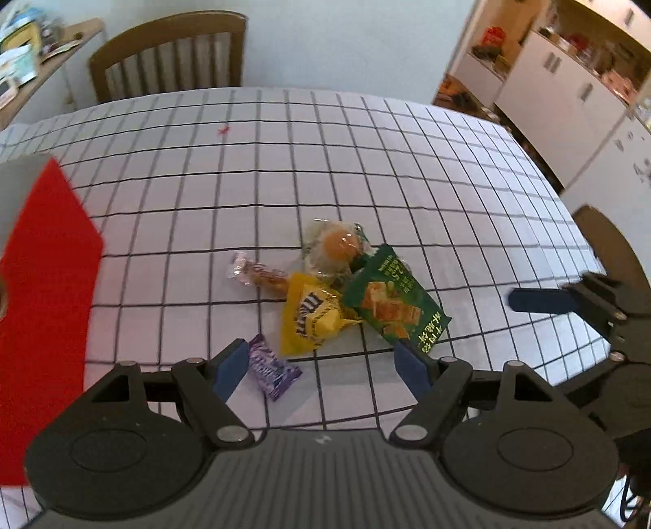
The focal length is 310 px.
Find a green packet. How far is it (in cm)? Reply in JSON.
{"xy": [385, 294], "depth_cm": 20.1}
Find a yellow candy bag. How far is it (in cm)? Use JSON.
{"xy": [315, 316], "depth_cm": 18.9}
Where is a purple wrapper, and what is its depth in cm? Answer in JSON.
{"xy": [274, 373], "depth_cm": 19.3}
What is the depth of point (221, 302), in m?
0.219
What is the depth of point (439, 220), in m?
0.302
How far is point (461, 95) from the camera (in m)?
2.070
